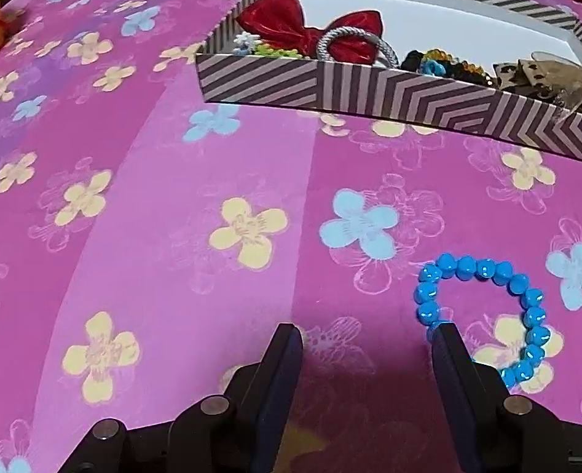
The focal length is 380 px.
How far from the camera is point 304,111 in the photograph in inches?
8.93

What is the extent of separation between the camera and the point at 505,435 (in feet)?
0.207

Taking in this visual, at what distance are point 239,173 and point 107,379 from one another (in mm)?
122

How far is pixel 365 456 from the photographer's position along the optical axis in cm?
11.9

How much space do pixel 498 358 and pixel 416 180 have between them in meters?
0.101

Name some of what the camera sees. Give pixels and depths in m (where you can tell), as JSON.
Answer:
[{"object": "blue bead bracelet", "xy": [482, 315]}, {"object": "pink flowered bedspread", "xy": [122, 168], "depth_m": 0.210}]

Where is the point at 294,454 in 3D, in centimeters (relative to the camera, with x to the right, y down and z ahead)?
(-0.2, 7.9, 12.2)

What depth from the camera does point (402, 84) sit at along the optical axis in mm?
191

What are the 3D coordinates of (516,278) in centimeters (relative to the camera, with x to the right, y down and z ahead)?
(10.0, 1.9, 14.7)

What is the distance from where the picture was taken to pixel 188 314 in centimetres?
15.7

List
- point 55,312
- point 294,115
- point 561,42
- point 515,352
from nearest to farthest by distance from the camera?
1. point 515,352
2. point 55,312
3. point 294,115
4. point 561,42

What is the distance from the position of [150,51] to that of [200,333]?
260 mm

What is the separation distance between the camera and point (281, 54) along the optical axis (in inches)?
9.32

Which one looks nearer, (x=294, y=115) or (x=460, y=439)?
(x=460, y=439)

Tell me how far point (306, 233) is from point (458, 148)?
0.353ft

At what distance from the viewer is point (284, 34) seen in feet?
0.806

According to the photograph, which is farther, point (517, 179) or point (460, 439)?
point (517, 179)

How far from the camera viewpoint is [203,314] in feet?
0.513
